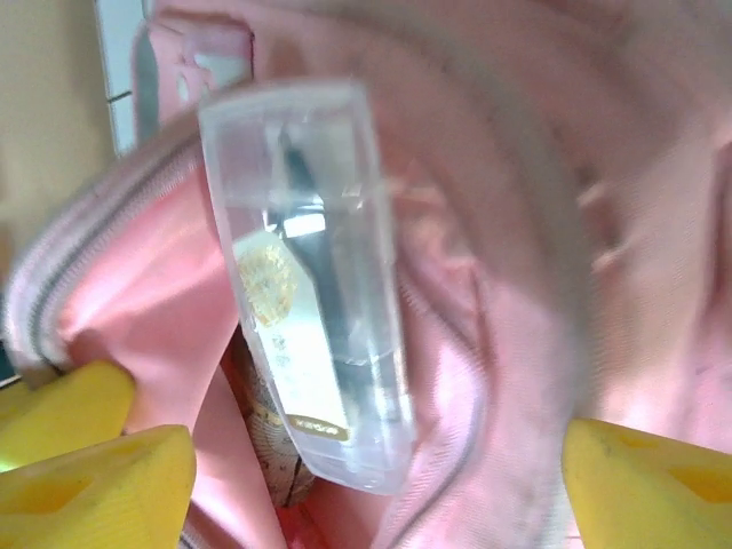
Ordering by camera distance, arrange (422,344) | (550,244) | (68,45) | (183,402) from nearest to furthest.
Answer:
(550,244) < (422,344) < (183,402) < (68,45)

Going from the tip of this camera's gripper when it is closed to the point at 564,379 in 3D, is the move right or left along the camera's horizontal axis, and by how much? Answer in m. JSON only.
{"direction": "right", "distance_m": 0.042}

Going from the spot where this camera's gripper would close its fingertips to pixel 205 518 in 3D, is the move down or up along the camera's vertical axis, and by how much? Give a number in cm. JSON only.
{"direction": "down", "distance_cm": 5.0}

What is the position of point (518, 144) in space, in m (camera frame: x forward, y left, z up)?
(0.100, -0.034, 0.030)

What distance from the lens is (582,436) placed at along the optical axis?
84 millimetres

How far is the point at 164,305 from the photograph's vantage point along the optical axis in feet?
0.473

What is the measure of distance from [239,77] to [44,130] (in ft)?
1.382

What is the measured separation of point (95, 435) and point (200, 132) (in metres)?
0.094

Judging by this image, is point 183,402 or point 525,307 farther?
point 183,402

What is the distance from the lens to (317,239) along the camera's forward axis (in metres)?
0.108

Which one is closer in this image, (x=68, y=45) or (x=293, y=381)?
(x=293, y=381)

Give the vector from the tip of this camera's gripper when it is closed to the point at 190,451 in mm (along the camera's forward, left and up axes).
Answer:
(1, 39, -1)

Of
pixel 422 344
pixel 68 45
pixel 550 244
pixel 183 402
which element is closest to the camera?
pixel 550 244

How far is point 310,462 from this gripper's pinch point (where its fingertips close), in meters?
0.073

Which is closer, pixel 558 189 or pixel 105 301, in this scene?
pixel 558 189

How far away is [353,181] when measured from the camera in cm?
10.2

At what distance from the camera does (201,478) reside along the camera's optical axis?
0.509ft

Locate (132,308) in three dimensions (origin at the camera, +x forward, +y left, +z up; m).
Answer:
(0.139, 0.072, -0.009)

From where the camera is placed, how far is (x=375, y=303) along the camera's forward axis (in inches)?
4.47

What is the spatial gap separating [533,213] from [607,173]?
0.074ft

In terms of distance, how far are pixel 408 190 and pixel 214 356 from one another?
0.285 ft

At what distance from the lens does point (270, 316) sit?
123 mm

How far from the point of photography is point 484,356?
0.365 feet

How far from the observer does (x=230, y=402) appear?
0.169 metres

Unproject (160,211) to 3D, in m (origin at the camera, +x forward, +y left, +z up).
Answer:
(0.122, 0.056, 0.019)

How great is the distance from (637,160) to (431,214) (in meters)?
0.049

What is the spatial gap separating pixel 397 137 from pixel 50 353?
115 millimetres
